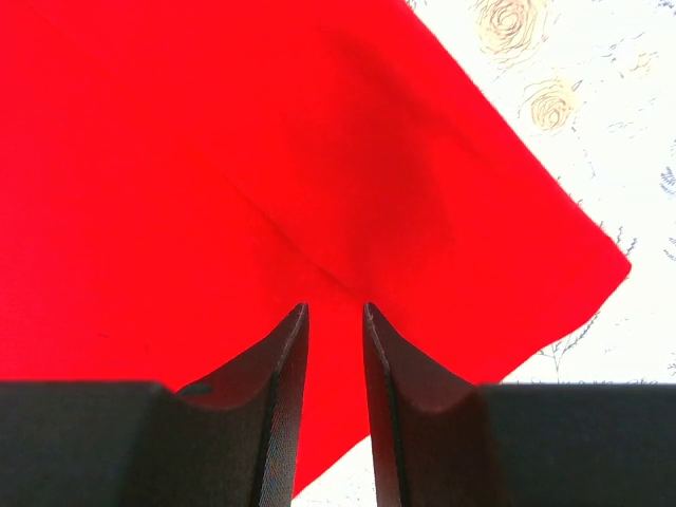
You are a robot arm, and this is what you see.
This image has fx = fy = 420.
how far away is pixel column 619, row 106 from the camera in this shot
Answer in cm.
18.0cm.

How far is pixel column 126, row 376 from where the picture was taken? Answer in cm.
22.8cm.

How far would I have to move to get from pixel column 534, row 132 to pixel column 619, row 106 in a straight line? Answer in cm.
3.7cm.

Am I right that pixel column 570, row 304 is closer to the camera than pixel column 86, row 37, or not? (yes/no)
No.

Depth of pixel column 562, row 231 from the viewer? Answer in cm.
19.5cm.

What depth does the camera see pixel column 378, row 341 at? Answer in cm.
10.4cm.

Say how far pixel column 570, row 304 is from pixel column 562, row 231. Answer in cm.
3.9cm.

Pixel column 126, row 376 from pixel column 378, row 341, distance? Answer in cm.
18.3cm.

